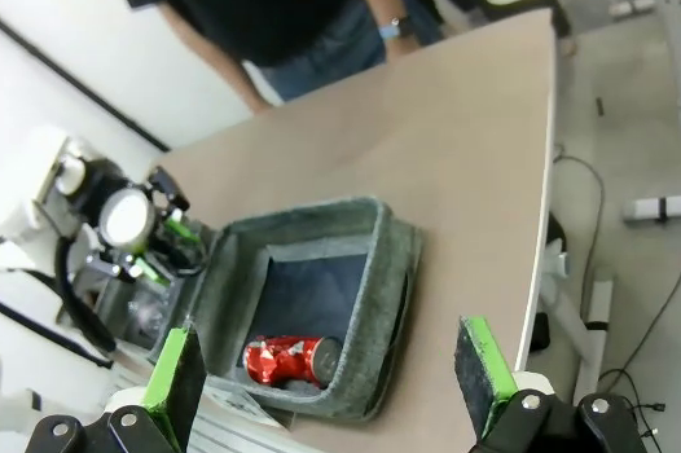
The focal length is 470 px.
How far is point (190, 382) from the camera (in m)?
0.123
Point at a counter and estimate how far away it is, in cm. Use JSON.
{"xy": [444, 139], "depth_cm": 58.0}
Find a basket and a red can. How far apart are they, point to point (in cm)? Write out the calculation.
Basket: pixel (386, 268), depth ≈ 45.2 cm
Red can: pixel (290, 359), depth ≈ 47.6 cm
Gap in the image plane ≈ 13.9 cm
Depth gap = 47.6 − 45.2 = 2.4 cm
Total distance = √(gap in the image plane² + depth gap²) = √(13.9² + 2.4²) = 14.1 cm
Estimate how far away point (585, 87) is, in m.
1.526
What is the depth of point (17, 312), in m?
1.328
